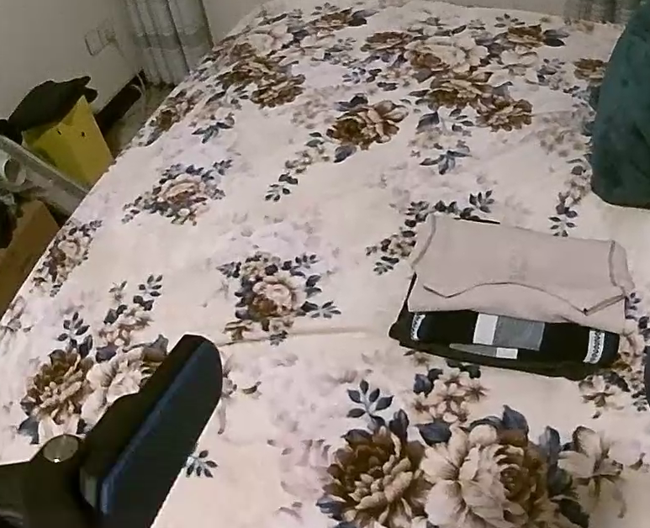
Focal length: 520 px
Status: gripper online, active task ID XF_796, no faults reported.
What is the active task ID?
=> XF_796
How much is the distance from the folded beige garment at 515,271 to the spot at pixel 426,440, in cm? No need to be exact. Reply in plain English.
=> The spot at pixel 426,440 lies at a distance from the folded beige garment at 515,271 of about 27 cm.
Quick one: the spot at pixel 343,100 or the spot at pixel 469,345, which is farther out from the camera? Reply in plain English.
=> Of the spot at pixel 469,345 and the spot at pixel 343,100, the camera is farther from the spot at pixel 343,100.
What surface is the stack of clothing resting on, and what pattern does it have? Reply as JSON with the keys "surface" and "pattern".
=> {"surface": "bed", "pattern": "floral"}
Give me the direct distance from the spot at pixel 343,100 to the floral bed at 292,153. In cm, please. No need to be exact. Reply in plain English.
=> A string stretched from the spot at pixel 343,100 to the floral bed at 292,153 would measure 20 cm.
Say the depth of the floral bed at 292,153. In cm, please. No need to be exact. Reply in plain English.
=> From the lens, the floral bed at 292,153 is about 107 cm away.
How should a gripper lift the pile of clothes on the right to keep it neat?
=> Support from below, keeping it level.
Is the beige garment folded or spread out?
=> The beige garment is folded.
